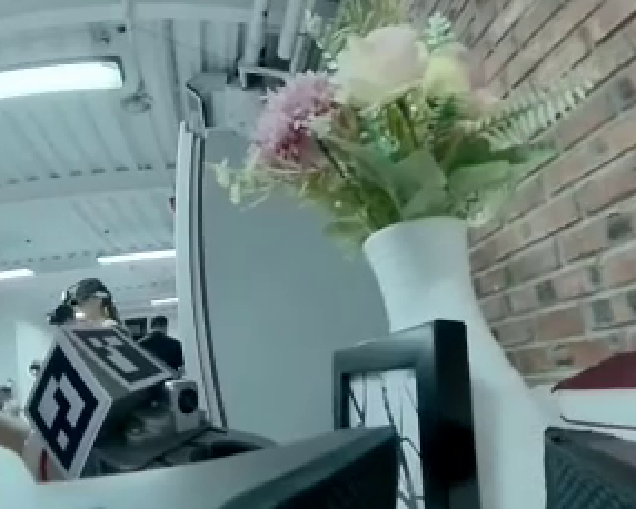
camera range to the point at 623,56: 29.0 centimeters
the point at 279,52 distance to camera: 185.4 centimeters
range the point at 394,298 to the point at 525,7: 65.6 centimeters
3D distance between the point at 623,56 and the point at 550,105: 40.1 centimeters
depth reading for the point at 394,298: 16.6 centimeters
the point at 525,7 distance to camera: 46.0 centimeters
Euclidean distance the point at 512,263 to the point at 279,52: 184.5 centimeters
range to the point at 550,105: 12.0 centimeters
